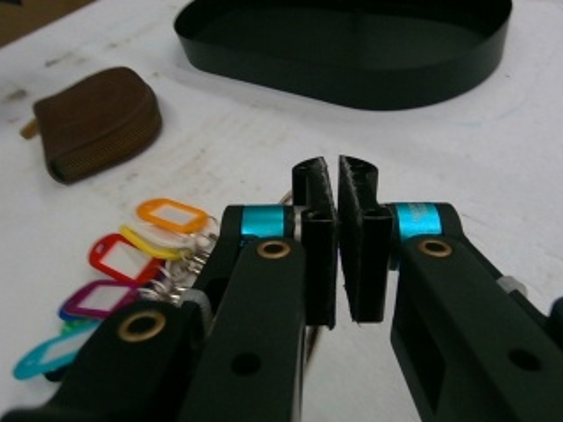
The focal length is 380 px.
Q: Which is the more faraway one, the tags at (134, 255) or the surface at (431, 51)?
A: the surface at (431, 51)
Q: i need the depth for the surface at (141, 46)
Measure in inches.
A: 16.5 inches
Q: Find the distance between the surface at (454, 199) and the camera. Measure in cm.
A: 18.9 centimeters
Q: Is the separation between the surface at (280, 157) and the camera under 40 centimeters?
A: yes
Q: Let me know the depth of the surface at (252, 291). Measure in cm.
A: 6.4 centimeters
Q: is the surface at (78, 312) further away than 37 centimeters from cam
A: no
